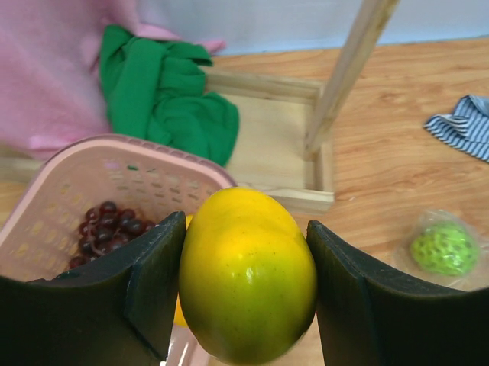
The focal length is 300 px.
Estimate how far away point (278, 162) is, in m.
0.497
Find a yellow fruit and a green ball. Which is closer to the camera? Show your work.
Yellow fruit: pixel (248, 281), depth ≈ 9.4 cm
Green ball: pixel (445, 251), depth ≈ 38.2 cm
Compare the depths: 9.4 < 38.2
Closer: yellow fruit
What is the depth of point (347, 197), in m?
0.485
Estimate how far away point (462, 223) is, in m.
0.408
